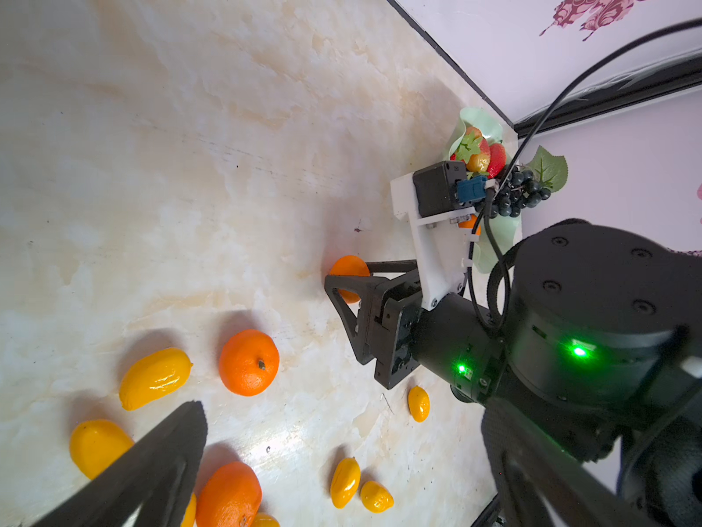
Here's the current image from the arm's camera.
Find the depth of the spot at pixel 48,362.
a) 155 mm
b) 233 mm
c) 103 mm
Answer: a)
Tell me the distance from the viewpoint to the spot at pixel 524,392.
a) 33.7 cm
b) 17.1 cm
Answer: b)
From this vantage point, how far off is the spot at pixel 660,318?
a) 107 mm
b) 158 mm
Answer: a)
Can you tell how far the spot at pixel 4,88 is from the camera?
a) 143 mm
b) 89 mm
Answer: a)
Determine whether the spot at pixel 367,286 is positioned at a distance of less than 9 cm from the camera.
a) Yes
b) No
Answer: b)
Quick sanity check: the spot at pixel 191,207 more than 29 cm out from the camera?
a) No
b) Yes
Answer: a)
